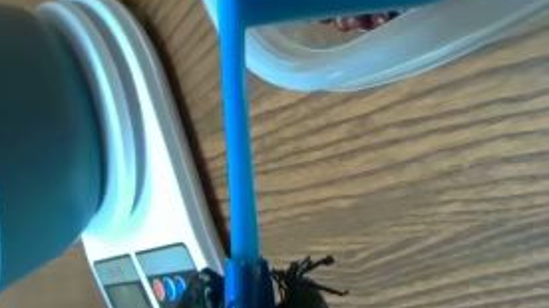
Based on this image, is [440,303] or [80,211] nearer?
[440,303]

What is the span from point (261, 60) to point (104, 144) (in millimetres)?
195

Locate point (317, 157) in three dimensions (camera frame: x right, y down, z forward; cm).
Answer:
(1.8, 0.1, 27.3)

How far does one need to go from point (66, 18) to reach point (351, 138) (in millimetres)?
182

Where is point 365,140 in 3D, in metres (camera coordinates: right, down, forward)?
(0.035, -0.006, 0.249)

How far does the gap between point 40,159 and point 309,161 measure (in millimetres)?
129

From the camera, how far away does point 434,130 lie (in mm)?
222

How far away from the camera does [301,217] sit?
0.292m

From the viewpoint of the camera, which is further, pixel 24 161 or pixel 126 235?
pixel 126 235

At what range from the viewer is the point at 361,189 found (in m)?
0.258

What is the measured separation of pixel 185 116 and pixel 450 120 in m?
0.169

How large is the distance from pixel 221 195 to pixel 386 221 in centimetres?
11.3

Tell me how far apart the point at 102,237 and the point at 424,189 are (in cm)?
25.0

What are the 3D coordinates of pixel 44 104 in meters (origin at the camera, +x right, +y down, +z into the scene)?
(-0.111, -0.024, 0.311)

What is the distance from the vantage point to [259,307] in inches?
3.22

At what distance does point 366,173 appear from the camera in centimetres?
25.2

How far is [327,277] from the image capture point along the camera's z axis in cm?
28.8

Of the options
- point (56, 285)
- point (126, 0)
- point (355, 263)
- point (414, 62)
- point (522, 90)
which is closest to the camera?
point (414, 62)

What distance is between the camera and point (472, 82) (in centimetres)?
20.4

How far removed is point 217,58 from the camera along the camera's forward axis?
312 mm

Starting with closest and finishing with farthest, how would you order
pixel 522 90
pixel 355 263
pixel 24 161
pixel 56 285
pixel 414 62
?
pixel 414 62 < pixel 522 90 < pixel 355 263 < pixel 24 161 < pixel 56 285

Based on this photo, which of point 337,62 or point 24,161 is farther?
point 24,161

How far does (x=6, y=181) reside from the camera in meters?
0.294
